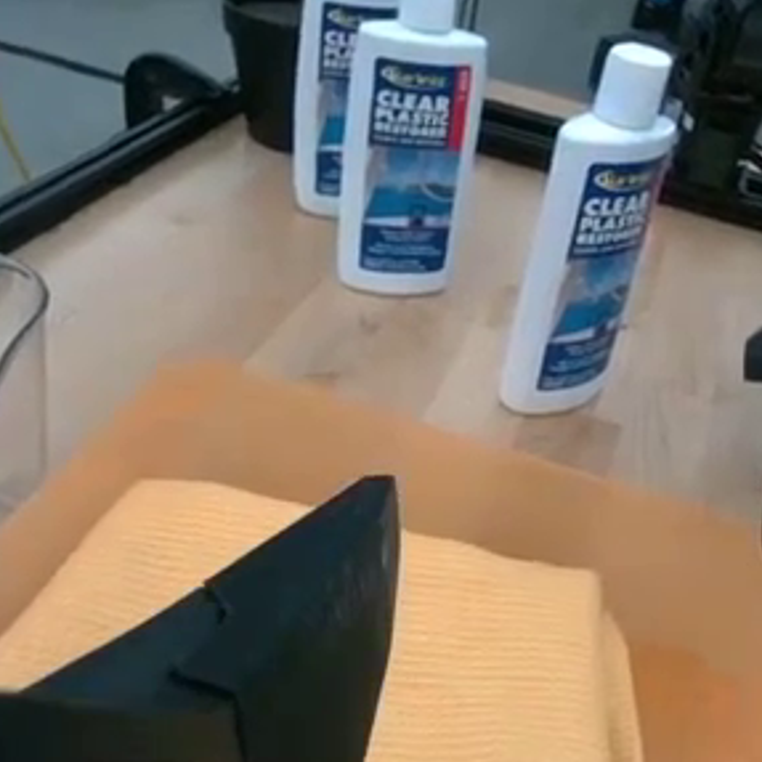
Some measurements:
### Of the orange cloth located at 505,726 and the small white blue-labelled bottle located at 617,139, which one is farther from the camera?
small white blue-labelled bottle

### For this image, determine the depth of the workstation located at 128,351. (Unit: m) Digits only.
0.425

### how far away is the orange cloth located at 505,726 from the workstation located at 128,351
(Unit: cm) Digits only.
27.9

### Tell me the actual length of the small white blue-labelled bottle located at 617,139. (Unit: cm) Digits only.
17.8

